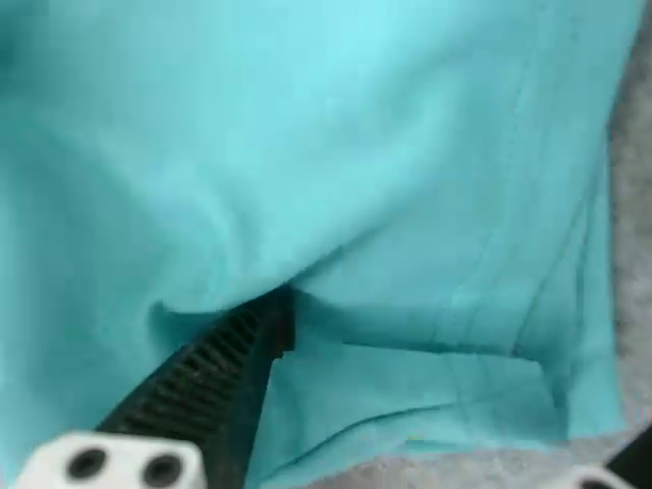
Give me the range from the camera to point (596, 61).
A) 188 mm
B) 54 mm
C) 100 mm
C) 100 mm
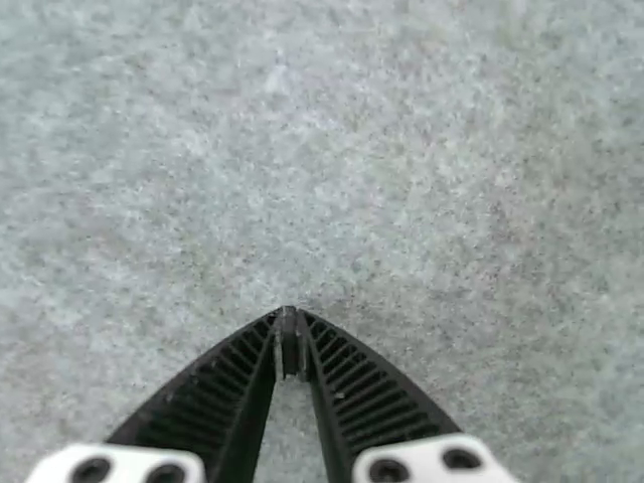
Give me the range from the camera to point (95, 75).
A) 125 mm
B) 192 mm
A) 125 mm
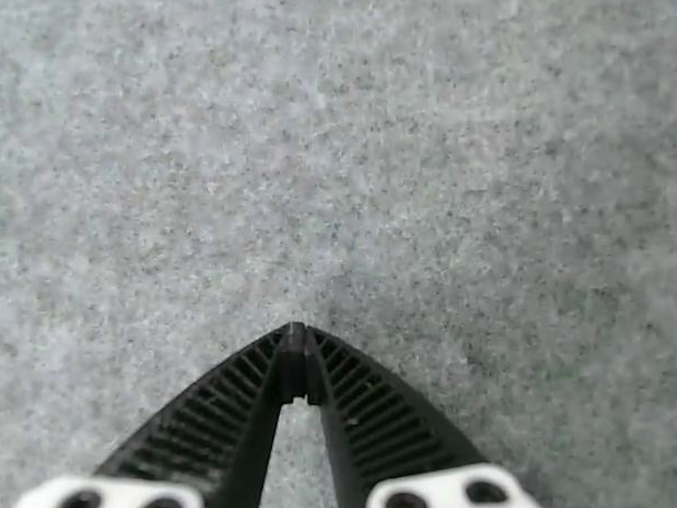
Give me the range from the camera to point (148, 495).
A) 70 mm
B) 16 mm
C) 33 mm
A) 70 mm
